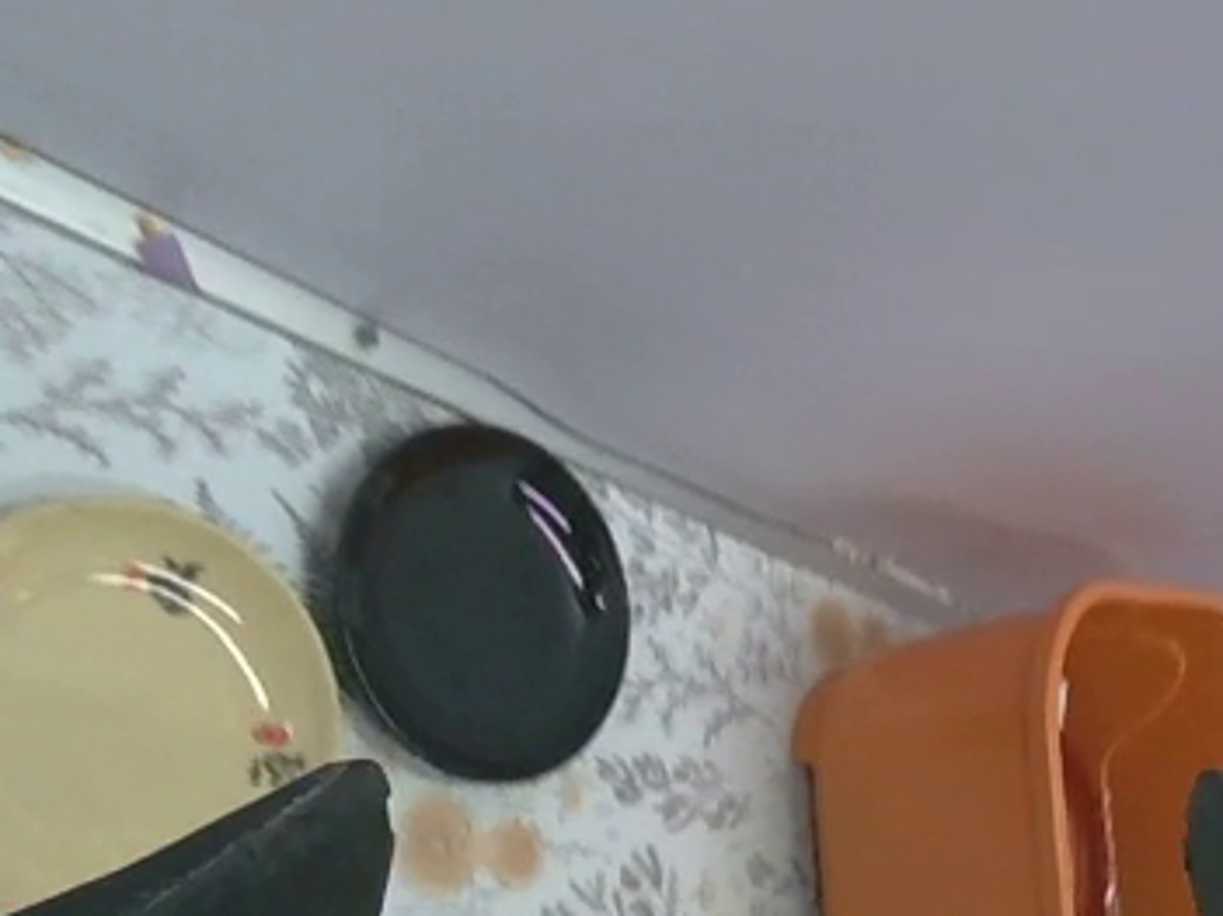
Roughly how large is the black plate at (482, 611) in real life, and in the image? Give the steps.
Real size ≈ 14.5 cm
Edge pixels: (479, 426), (479, 778)
Size in the image = 778 − 426 = 352 px
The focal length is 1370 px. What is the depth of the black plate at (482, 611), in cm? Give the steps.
Depth = focal length × real size / size in the image = 1370 × 14.5 / 352 = 56.4 cm
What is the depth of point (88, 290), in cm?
46.5
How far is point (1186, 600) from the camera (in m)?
0.743
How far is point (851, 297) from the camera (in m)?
0.530
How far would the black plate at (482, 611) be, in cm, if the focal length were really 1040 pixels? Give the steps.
Depth = focal length × real size / size in the image = 1040 × 14.5 / 352 = 42.8 cm
